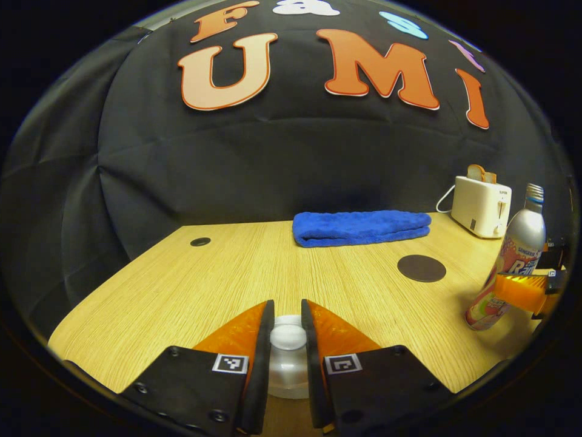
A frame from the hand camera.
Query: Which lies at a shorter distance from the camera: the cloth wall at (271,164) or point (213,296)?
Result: point (213,296)
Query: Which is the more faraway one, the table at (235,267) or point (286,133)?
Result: point (286,133)
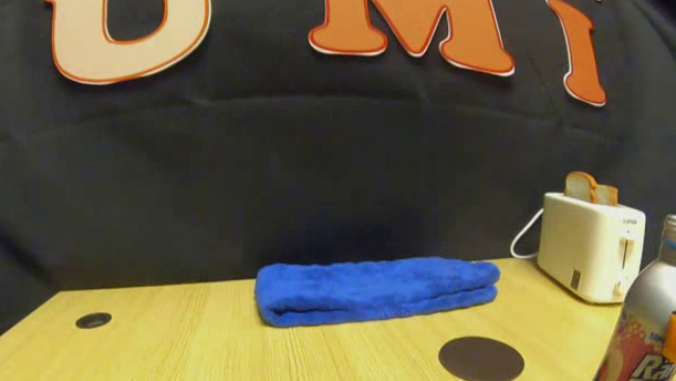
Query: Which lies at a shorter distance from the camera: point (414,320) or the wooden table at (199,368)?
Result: the wooden table at (199,368)
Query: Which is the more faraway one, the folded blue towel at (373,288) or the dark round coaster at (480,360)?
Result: the folded blue towel
